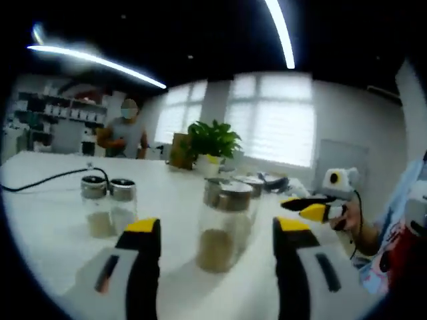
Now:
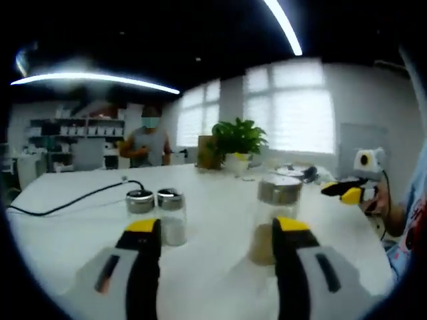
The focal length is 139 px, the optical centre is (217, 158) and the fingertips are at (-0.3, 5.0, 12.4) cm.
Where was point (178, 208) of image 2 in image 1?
[129, 199]
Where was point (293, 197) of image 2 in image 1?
[242, 205]
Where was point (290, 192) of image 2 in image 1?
[238, 199]
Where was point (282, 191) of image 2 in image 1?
[229, 197]
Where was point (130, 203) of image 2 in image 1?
[84, 187]
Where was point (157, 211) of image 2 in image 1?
[109, 199]
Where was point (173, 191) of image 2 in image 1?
[128, 182]
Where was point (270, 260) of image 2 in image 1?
[215, 267]
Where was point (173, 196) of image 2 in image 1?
[124, 187]
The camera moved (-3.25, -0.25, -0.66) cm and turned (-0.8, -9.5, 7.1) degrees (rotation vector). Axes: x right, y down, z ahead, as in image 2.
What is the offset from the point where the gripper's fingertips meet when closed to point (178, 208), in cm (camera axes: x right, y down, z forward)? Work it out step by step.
Match in image 1: (129, 199)
Lens distortion: too large to triangulate
Depth by eye ~ 18.5 cm
Right of the camera ~ -5.7 cm
Down from the camera ~ 7.2 cm
From the fingertips = (right, down, depth) - fingertips = (-5.7, 7.2, 18.5) - (-0.3, 5.0, 12.4) = (-5.4, 2.2, 6.1) cm
Between the fingers? no
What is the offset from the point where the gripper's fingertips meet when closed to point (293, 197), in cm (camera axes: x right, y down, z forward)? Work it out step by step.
Match in image 1: (242, 205)
Lens distortion: too large to triangulate
Depth by eye ~ 13.5 cm
Right of the camera ~ 8.6 cm
Down from the camera ~ 4.4 cm
From the fingertips = (right, down, depth) - fingertips = (8.6, 4.4, 13.5) - (-0.3, 5.0, 12.4) = (8.9, -0.6, 1.1) cm
Between the fingers? no
